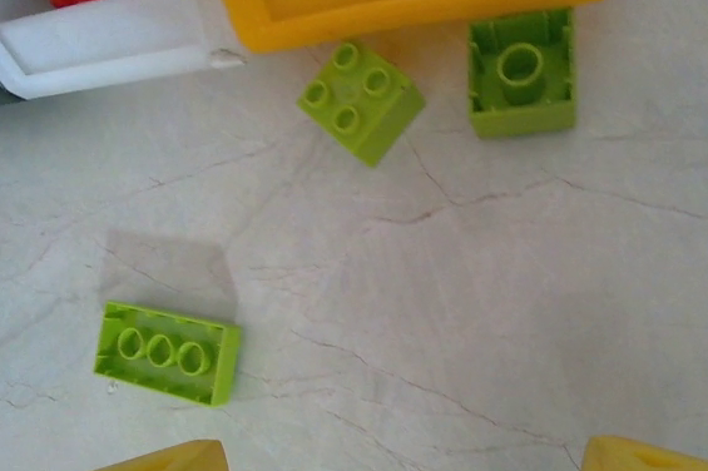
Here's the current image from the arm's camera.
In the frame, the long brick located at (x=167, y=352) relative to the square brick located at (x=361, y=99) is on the left.
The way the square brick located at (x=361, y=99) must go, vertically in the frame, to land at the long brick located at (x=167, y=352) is down.
